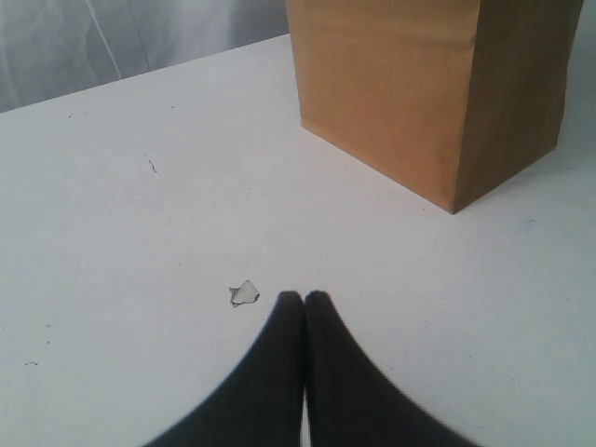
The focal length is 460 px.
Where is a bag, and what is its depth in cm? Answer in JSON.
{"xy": [441, 92], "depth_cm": 31.2}
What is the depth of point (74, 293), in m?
0.345
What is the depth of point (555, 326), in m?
0.274
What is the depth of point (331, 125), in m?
0.450
